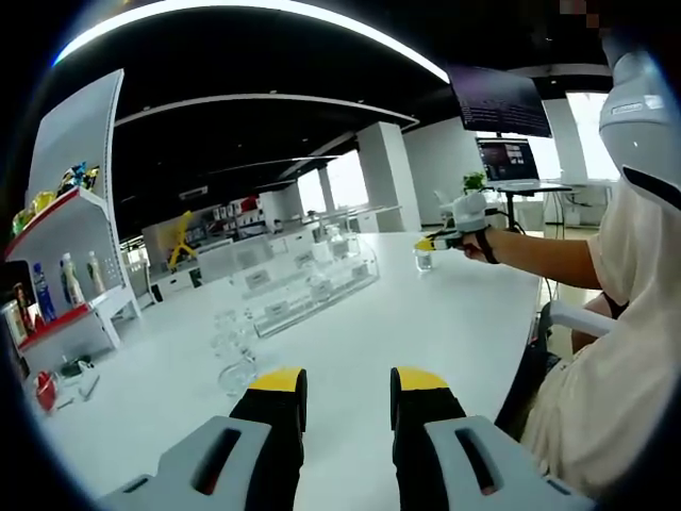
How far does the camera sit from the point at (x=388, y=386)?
The camera is 22.5 cm from the point at (x=388, y=386).
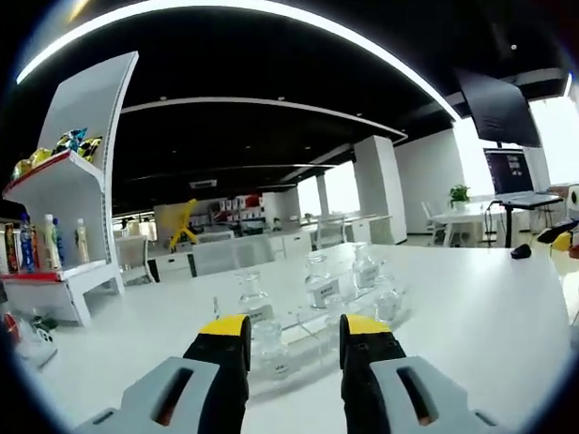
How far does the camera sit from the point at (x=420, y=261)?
The camera is 60.4 cm from the point at (x=420, y=261).
